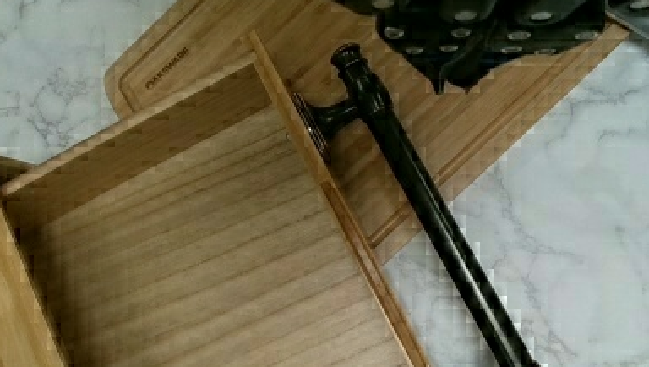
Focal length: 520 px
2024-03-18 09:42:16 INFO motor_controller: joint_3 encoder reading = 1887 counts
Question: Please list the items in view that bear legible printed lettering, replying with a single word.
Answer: Board

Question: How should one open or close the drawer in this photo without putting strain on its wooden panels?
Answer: Grip the bar on its front and move it gently and straight along its direction of travel.

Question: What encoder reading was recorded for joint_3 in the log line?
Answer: The recorded encoder reading for joint_3 was 1887 counts.

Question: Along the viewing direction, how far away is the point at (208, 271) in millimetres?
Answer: 431 millimetres.

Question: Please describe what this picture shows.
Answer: An open, empty wooden drawer with a dark bar handle is seen from above, with a wooden board and a marble-patterned surface beneath it and a dark, studded object at the top edge.

